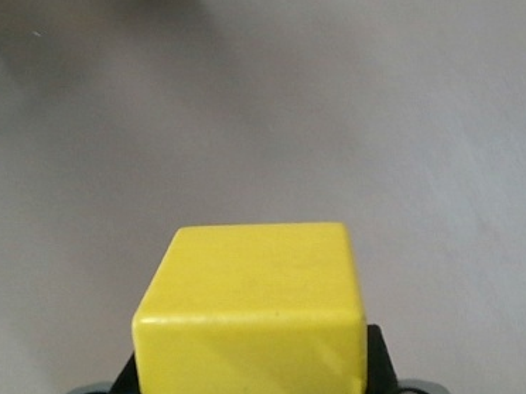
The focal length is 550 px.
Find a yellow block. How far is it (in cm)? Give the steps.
Position in the image: (250, 322)
Edges: (136, 355), (365, 355)
Size in the image = 365 − 136 = 229 px
True size ≈ 5.0 cm
Depth = focal length × true size / size in the image = 550 × 5.0 / 229 = 12.0 cm
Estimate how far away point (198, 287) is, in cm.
12.9
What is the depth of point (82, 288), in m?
0.472
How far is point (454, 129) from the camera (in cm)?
41.6
